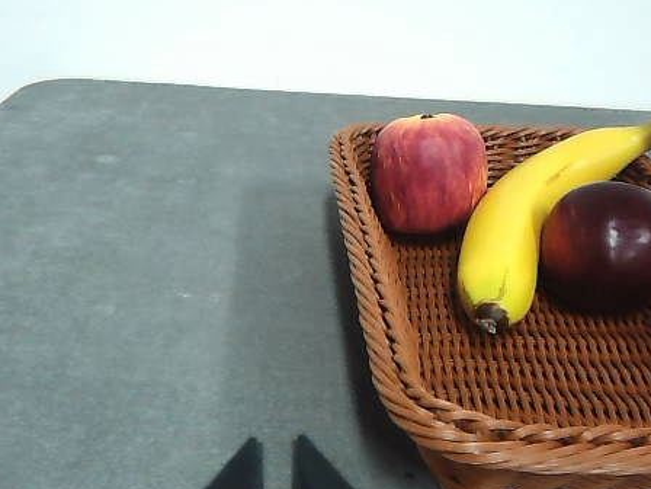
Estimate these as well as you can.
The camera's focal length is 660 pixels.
**Question:** Is the width of the apple near (427, 157) above 1 inch? Return JSON.
**Answer:** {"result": true}

